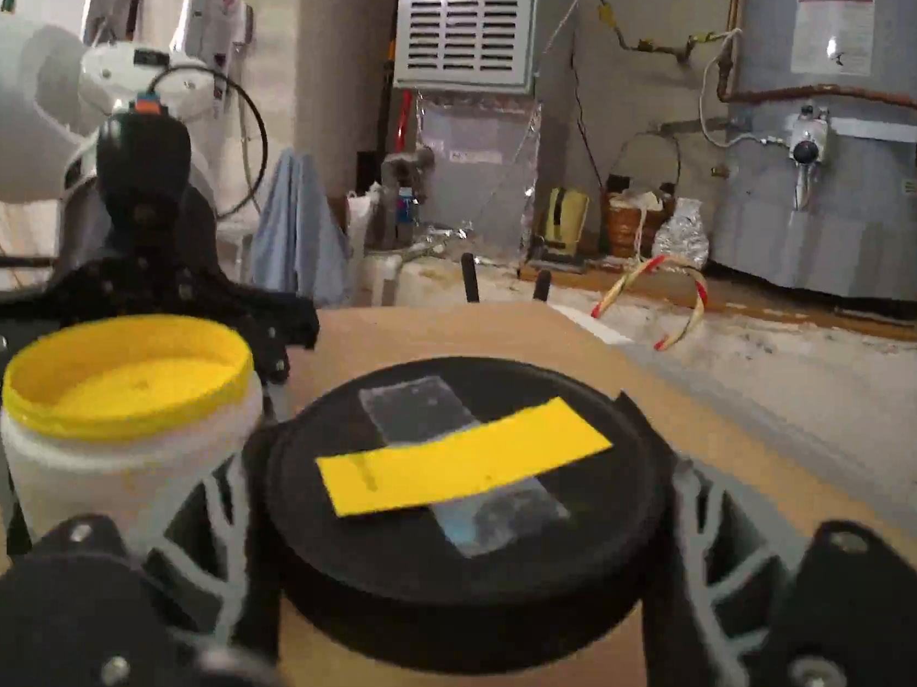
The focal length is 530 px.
> To stack the black lid on top of the yellow tape strip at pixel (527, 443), which way across the picture must the black lid be moved, left or right?
right
> After mirroring the image left-to-right, would the yellow tape strip sit to the left or right of the black lid?
left
> To crop the yellow tape strip out of the photo while keeping the black lid, which edge should you trim from: top or bottom?
top
